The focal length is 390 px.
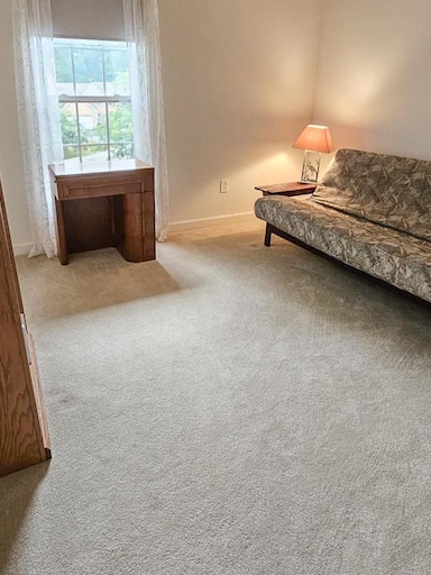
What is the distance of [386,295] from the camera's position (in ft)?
9.31

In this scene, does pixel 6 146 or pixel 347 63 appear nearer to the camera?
pixel 6 146

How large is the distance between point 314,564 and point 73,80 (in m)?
3.19

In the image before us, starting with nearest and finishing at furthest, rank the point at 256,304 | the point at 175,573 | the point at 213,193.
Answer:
the point at 175,573 < the point at 256,304 < the point at 213,193

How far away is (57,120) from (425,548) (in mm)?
3137

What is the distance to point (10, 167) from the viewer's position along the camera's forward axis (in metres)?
2.87

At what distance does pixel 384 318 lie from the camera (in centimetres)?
258

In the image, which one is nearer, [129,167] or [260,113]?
[129,167]

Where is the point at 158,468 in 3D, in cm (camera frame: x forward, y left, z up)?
(157, 21, -64)

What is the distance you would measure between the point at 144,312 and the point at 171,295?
27cm

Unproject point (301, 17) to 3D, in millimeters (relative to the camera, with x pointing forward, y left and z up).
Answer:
(3488, -840, 2624)

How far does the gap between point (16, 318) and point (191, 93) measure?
8.98 feet

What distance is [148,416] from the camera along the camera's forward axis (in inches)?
70.4

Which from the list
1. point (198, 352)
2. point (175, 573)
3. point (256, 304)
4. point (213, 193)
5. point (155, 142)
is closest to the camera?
point (175, 573)

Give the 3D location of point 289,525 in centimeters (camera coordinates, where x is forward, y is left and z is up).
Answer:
(143, -23, -74)

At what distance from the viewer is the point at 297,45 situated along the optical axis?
3.61 m

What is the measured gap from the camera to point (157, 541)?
1356mm

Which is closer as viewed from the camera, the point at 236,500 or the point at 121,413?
the point at 236,500

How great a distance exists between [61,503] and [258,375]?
3.28 feet

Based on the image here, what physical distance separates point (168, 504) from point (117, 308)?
4.37 ft

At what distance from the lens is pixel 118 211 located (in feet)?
10.6

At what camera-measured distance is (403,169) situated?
3104mm

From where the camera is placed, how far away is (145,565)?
1.30 meters
